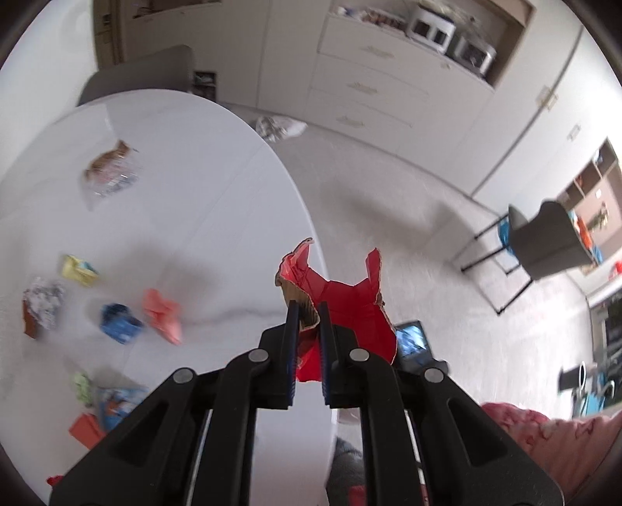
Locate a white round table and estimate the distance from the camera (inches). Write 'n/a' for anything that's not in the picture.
[217, 187], 12.4 inches
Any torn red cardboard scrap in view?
Yes
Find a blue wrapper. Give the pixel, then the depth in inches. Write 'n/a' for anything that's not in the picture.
[120, 323], 7.0 inches
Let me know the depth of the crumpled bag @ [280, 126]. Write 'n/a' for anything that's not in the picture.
It's 60.3 inches away.
